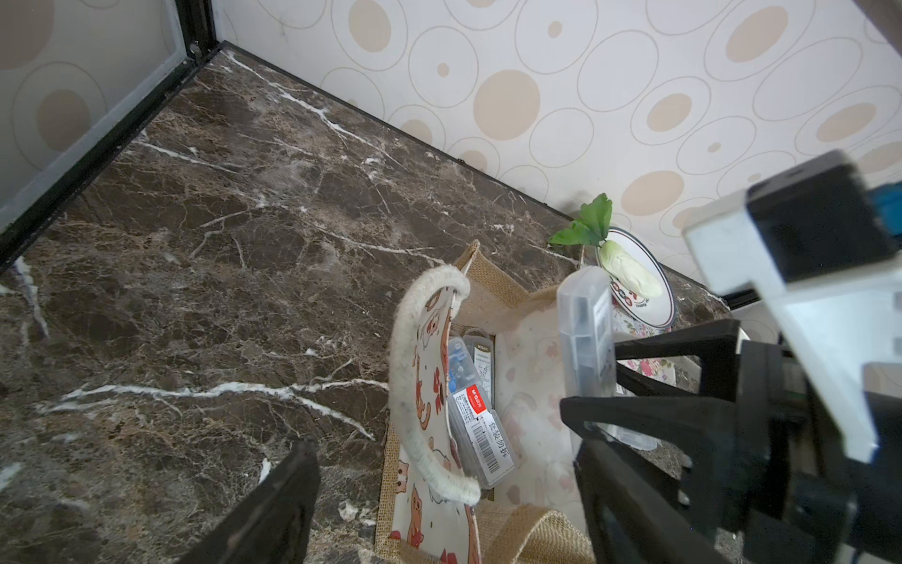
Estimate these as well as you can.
gripper approach distance the cases at (x=475, y=415) (inches): 5.8
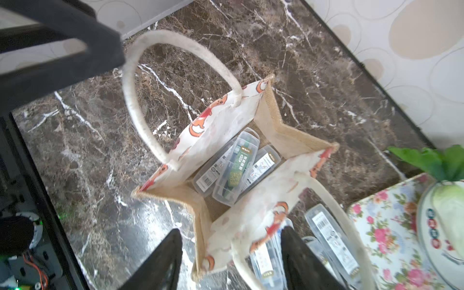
gripper approach distance the canvas bag at (x=288, y=135) (inches): 5.7
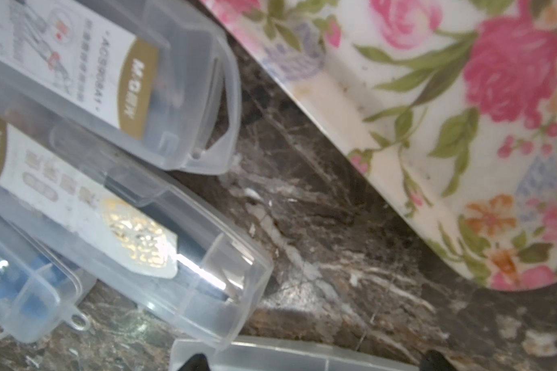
gripper approach distance the case at (x=196, y=265) (inches): 0.5
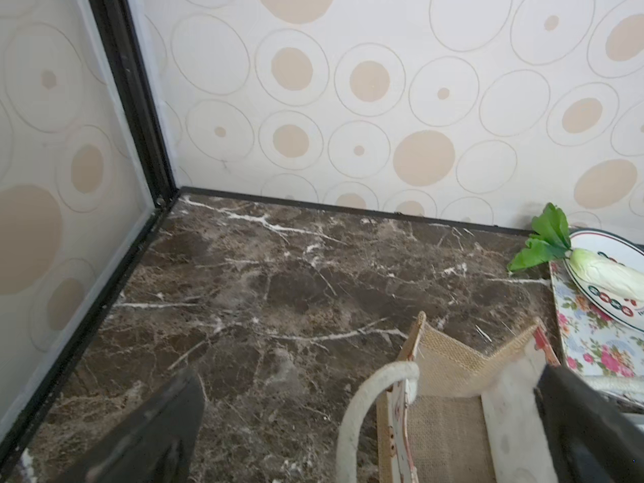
gripper approach distance the bag at (x=445, y=417) (inches): 6.6
